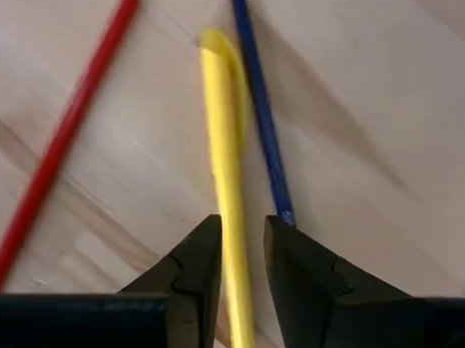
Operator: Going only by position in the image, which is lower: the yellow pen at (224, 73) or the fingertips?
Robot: the fingertips
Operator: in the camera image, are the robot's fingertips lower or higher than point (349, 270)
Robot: higher
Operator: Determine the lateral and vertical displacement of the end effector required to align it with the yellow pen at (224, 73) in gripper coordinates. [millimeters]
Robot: 8 mm left and 49 mm up
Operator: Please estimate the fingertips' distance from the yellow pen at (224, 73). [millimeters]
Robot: 68 mm
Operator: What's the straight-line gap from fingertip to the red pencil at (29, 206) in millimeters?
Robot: 99 mm
